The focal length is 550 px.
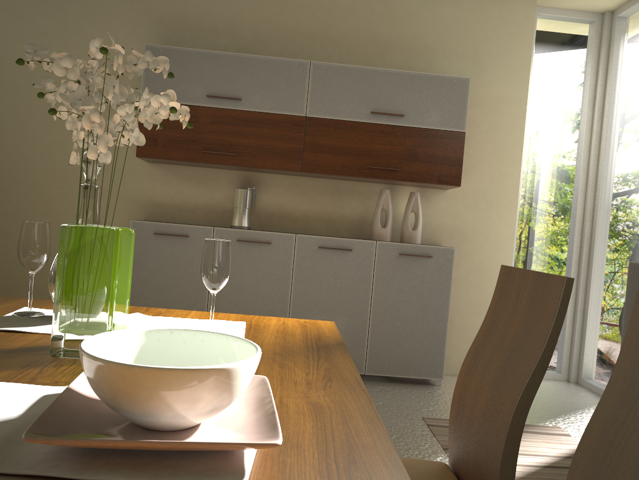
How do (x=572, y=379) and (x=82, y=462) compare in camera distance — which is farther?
(x=572, y=379)

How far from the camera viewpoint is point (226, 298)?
3.92 metres

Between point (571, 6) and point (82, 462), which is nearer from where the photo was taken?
point (82, 462)

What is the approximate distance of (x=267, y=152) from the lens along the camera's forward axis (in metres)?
3.91

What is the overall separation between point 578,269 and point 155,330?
14.4 feet

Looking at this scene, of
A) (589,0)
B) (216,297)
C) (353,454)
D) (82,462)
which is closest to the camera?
(82,462)

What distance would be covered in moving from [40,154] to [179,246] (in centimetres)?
133

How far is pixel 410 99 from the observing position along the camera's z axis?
3956mm

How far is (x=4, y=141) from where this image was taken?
163 inches

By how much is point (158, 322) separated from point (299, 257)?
2515 mm

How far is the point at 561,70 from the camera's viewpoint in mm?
4483

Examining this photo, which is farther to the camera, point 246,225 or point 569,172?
point 569,172

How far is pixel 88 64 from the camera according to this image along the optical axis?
3.69 ft

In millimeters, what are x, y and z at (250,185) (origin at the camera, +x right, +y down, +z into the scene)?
(-529, -414, 4248)

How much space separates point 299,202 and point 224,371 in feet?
12.0

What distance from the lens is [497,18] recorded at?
4.32 meters

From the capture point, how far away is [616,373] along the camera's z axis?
3.01ft

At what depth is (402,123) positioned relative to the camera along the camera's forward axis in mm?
3956

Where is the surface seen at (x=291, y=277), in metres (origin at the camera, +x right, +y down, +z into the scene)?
(-0.20, 0.27, 3.94)

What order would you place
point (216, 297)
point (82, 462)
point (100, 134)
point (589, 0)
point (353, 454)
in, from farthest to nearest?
point (589, 0) → point (216, 297) → point (100, 134) → point (353, 454) → point (82, 462)

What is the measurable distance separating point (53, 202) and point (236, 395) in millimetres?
3978

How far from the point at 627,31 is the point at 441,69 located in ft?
4.71

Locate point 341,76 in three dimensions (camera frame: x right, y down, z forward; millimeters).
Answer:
(157, -1157, 3924)
